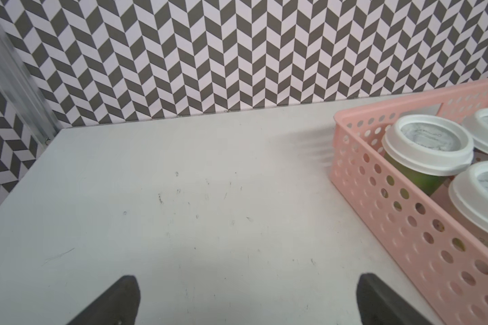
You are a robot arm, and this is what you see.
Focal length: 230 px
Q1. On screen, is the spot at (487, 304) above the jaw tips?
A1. No.

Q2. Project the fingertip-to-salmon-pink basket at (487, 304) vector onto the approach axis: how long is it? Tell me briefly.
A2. Roughly 1.7 centimetres.

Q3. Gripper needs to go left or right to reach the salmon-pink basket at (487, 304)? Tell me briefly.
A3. Right, as far as I can tell.

